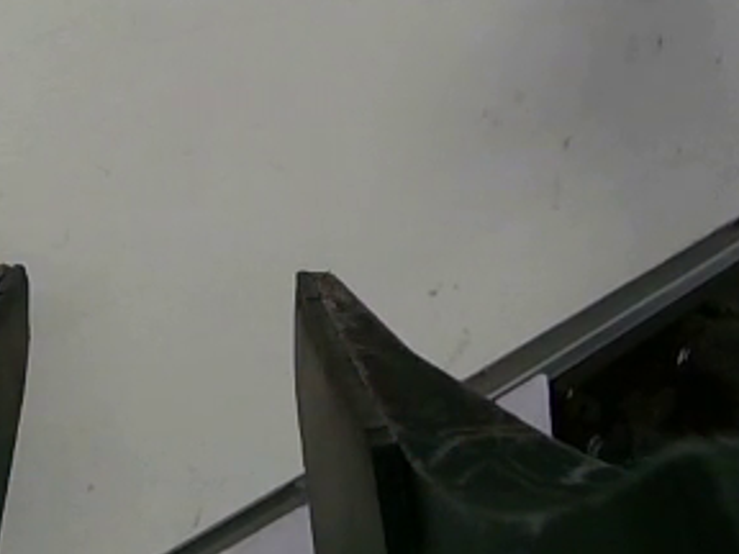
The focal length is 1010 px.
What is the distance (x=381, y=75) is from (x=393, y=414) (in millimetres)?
290

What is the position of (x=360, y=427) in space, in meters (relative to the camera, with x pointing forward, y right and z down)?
(0.091, -0.001, 0.013)

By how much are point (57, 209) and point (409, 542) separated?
24.1 centimetres

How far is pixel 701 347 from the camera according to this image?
0.516 metres

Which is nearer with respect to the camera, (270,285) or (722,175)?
(270,285)

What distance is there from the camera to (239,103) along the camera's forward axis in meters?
0.329

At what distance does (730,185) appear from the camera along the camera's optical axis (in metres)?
0.546

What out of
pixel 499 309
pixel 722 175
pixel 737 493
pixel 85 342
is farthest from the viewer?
pixel 722 175

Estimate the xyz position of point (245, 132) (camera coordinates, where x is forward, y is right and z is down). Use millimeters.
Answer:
(333, -41, -48)

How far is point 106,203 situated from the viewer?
0.992ft

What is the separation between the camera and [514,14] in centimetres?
41.2

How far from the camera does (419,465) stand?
0.261 feet

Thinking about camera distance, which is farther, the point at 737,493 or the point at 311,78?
the point at 311,78

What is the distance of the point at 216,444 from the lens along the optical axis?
35.0 centimetres

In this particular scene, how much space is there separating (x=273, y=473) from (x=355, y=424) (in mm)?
286

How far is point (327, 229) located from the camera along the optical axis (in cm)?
36.6

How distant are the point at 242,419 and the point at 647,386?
9.11 inches

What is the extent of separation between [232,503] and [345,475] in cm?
27.0

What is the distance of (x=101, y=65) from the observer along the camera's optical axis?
291 mm

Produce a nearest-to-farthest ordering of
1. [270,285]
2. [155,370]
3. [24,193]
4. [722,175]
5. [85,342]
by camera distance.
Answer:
[24,193] < [85,342] < [155,370] < [270,285] < [722,175]

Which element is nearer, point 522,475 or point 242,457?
point 522,475

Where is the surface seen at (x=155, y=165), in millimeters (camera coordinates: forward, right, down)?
(312, -67, -35)

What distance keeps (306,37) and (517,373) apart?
0.185 meters
